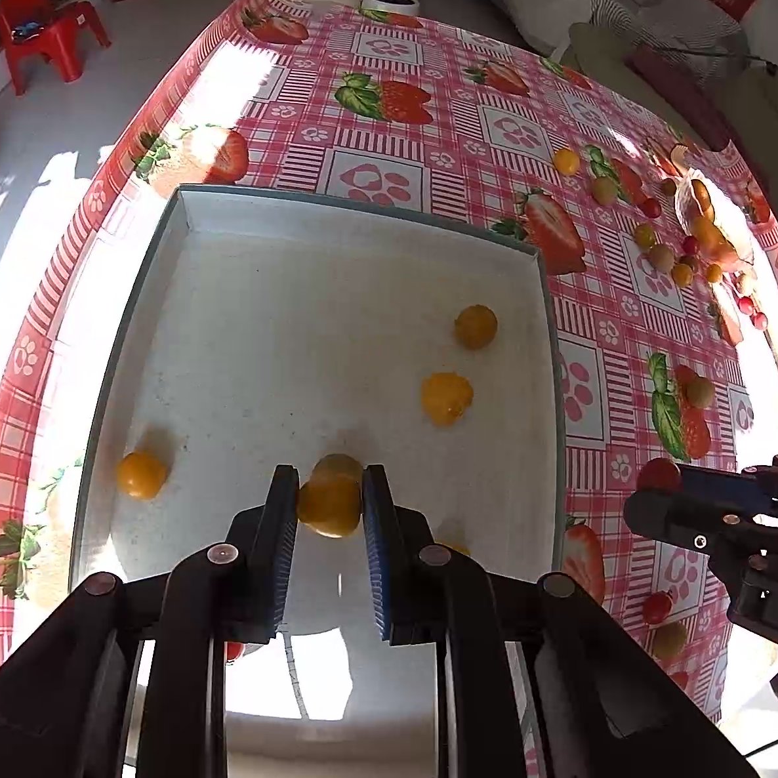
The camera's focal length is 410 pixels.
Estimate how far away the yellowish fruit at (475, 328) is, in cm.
21.0
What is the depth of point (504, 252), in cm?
21.0
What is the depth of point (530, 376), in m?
0.20
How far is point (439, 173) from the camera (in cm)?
26.2
